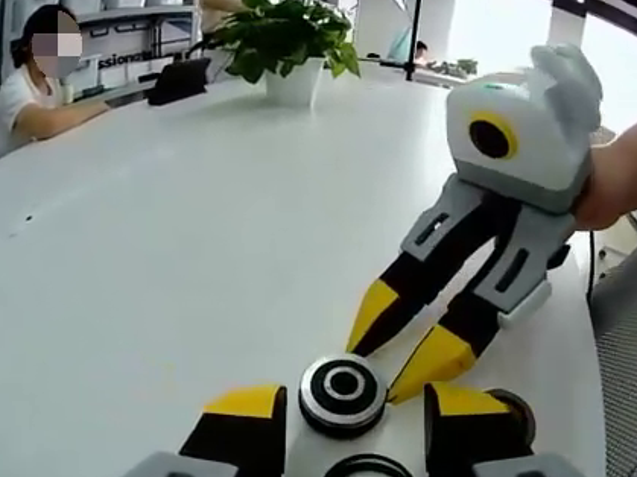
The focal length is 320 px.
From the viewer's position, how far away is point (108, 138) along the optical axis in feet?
1.799

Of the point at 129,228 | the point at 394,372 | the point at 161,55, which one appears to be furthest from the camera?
the point at 161,55

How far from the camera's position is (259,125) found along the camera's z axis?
59.0cm

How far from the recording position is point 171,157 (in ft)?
1.448

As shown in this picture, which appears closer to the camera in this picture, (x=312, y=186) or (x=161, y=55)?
(x=312, y=186)

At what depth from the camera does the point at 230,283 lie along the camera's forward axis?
8.92 inches

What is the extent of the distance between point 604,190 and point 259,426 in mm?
227

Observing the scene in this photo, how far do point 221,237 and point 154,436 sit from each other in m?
0.178

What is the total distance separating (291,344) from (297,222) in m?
0.137

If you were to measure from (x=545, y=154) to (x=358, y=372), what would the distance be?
5.42 inches

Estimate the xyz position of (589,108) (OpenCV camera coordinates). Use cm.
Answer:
(12.0, -6.1, 9.9)

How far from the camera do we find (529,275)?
0.129 m

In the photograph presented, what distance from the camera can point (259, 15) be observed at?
637 millimetres

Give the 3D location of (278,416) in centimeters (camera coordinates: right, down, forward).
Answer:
(-1.4, 5.3, 8.6)

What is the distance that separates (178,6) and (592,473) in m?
2.646

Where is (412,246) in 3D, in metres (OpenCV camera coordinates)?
(0.055, 0.005, 0.182)

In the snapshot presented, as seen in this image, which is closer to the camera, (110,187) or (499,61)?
(110,187)

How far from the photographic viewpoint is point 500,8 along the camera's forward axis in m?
3.475

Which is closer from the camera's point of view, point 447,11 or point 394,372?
point 394,372

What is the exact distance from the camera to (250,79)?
69.7cm

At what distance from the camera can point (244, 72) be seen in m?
0.687

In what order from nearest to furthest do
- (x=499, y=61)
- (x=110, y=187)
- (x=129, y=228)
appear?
1. (x=129, y=228)
2. (x=110, y=187)
3. (x=499, y=61)

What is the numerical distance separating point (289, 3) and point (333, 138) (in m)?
0.412
